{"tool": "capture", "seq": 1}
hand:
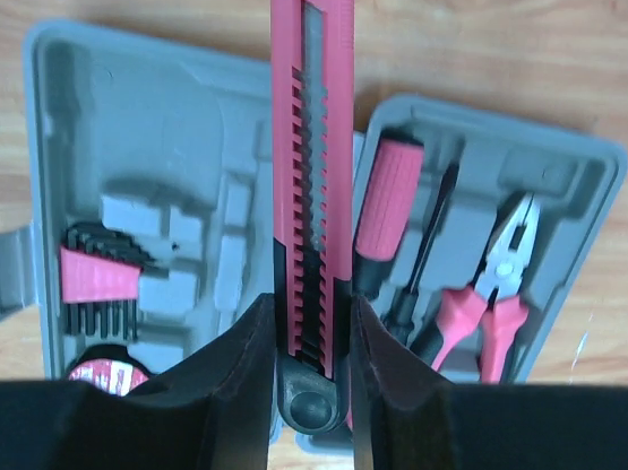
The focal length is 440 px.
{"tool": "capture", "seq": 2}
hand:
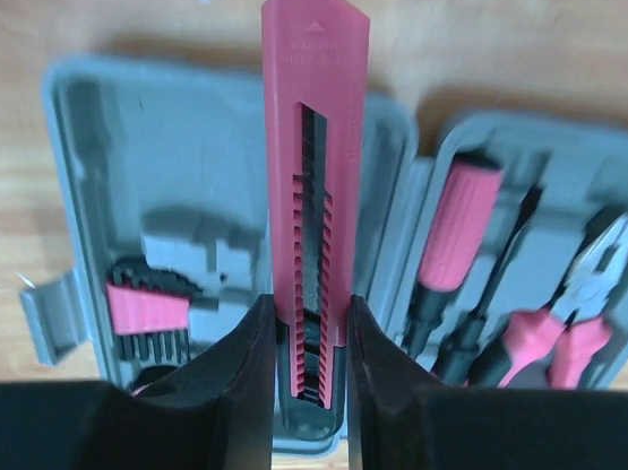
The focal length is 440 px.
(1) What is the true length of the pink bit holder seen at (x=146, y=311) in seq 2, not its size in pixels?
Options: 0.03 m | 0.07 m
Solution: 0.03 m
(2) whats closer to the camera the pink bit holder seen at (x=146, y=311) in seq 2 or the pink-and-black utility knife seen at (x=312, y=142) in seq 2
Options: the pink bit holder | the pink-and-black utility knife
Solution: the pink-and-black utility knife
